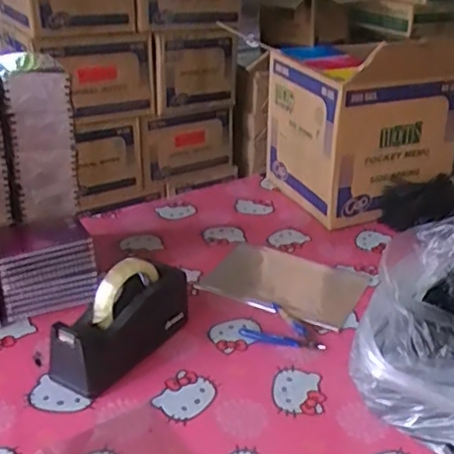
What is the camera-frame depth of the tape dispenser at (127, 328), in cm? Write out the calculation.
Edge pixels: (56, 382), (176, 267)
True size across the line of sight ≈ 22.1 cm
Apparent size = √((176 − 56)² + (382 − 267)²) = 166 px
Focal length ≈ 620 px
Distance from the camera = focal length × true size / apparent size = 620 × 22.1 / 166 = 82.5 cm
